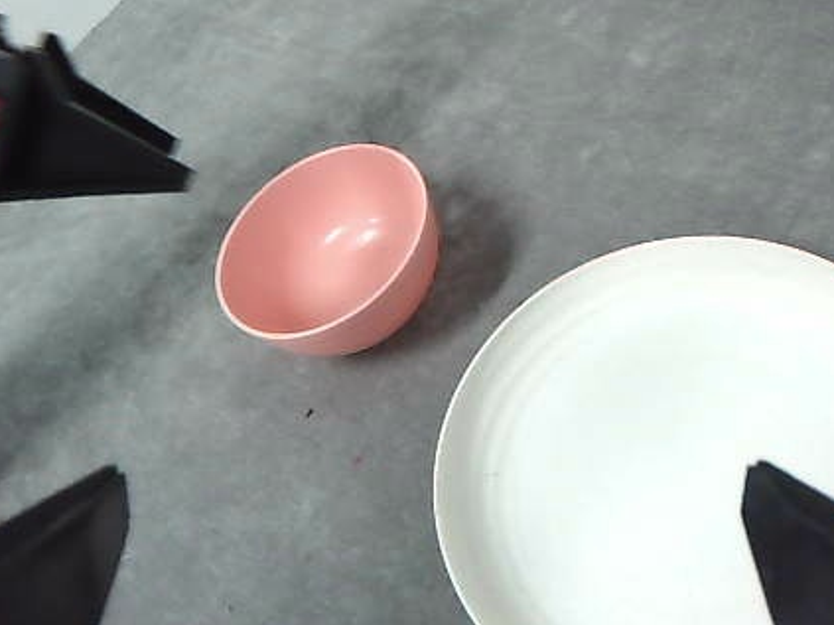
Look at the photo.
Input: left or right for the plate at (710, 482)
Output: Hmm, right.
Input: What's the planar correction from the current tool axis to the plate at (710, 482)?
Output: It's 10.8 centimetres to the right and 13.0 centimetres down in the gripper's frame.
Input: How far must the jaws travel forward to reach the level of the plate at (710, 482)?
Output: I'd say 19.4 centimetres.
